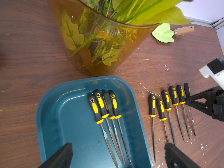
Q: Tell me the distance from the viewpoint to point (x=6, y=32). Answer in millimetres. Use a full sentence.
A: Seen from the camera, point (x=6, y=32) lies at a depth of 215mm.
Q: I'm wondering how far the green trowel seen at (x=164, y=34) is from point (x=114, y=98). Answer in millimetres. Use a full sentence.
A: The real-world distance between point (x=114, y=98) and the green trowel seen at (x=164, y=34) is approximately 317mm.
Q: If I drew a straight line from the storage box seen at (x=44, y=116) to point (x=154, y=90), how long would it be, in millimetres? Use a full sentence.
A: The distance separating the storage box seen at (x=44, y=116) and point (x=154, y=90) is roughly 283mm.
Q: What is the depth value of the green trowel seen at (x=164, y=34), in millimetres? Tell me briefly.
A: The depth of the green trowel seen at (x=164, y=34) is 363mm.
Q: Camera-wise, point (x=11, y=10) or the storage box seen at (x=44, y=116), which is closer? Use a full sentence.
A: In the comparison between point (x=11, y=10) and the storage box seen at (x=44, y=116), the closer to the camera is the storage box seen at (x=44, y=116).
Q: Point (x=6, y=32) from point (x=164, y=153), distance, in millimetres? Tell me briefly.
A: A string stretched from point (x=6, y=32) to point (x=164, y=153) would measure 469mm.
